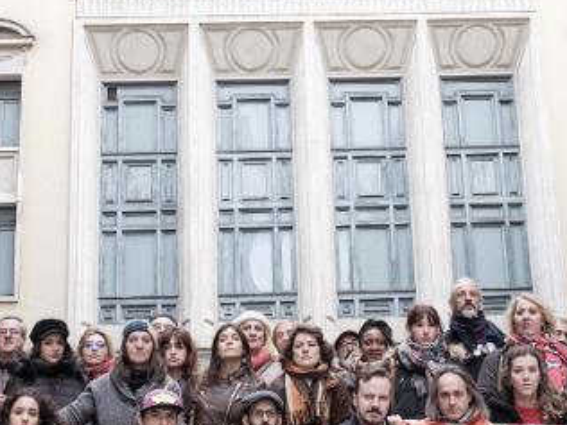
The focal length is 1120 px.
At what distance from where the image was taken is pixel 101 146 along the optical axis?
23.6m

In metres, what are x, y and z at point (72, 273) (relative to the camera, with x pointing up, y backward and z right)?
(-1.22, -22.26, -4.19)

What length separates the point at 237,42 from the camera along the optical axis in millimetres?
23955

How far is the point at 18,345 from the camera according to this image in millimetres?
9011

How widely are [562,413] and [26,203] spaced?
17.3 meters

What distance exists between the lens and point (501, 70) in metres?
24.1

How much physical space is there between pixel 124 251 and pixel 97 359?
45.9ft

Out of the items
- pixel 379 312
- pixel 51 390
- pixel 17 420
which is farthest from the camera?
pixel 379 312

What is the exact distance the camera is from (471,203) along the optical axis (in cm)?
2324

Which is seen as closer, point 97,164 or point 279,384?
point 279,384

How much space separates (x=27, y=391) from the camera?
684cm

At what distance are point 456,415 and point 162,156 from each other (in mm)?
17094

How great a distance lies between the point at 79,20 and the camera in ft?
78.2

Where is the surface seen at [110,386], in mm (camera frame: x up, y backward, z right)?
(-1241, -7940, -1234)

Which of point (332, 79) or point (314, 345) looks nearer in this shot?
point (314, 345)

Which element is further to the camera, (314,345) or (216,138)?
(216,138)

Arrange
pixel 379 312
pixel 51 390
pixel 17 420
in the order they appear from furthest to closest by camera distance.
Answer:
1. pixel 379 312
2. pixel 51 390
3. pixel 17 420

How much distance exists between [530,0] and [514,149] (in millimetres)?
3232

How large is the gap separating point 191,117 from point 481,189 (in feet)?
20.5

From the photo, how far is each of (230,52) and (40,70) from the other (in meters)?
4.00

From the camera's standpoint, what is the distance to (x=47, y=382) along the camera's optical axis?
8.41 meters

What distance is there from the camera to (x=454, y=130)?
23752 millimetres

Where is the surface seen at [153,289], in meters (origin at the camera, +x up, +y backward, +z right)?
(-1.58, -22.79, -2.65)
